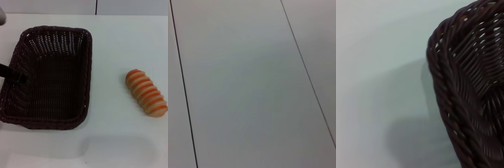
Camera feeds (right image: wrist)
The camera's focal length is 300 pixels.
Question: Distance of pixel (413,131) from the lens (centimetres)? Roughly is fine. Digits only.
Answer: 32

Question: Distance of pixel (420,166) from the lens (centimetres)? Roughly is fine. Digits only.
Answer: 31

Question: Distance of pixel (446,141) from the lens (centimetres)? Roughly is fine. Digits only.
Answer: 32

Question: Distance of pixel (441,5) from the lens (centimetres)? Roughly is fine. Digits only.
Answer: 39

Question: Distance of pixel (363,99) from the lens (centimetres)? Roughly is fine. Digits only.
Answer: 35

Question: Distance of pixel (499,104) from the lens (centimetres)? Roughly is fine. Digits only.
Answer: 32

